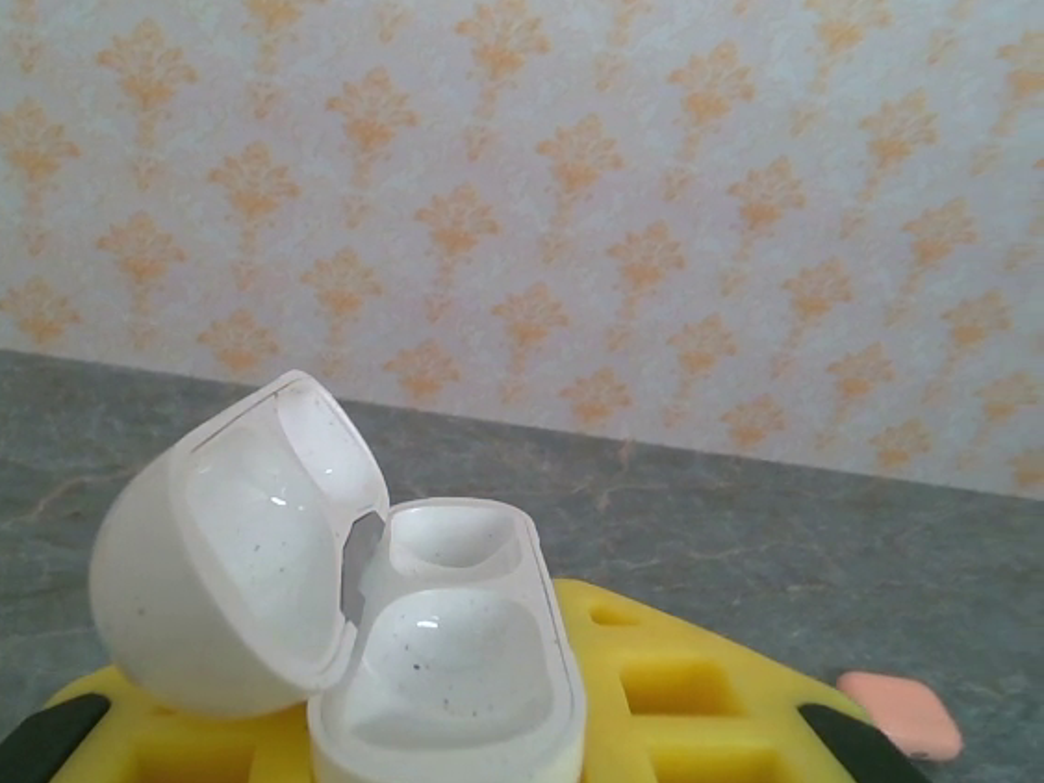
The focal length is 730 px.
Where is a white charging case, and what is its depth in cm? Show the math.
Pixel: (258, 581)
Edges: (137, 476), (581, 760)
Apparent size = sqrt((581 - 137)^2 + (760 - 476)^2) = 527 px
Actual size ≈ 4.2 cm
Depth = focal length * actual size / apparent size = 730 * 4.2 / 527 = 5.8 cm
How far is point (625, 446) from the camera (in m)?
0.61
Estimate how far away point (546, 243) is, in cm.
52.8
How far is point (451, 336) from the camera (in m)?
0.56
